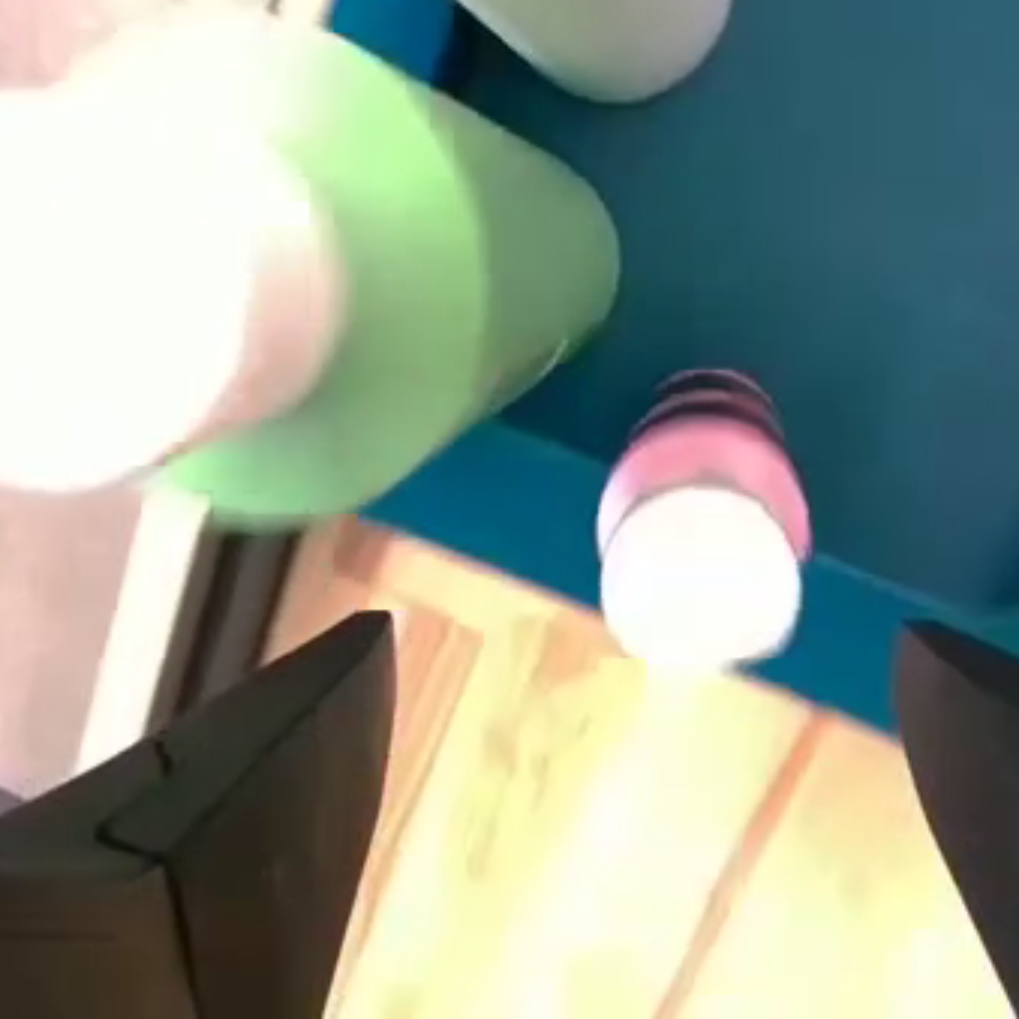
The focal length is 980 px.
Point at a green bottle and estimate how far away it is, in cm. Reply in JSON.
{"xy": [232, 266], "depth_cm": 6.8}
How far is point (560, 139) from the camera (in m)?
0.215
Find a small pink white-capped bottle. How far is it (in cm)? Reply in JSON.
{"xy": [701, 512], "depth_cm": 12.9}
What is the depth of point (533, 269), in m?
0.119
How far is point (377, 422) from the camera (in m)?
0.094
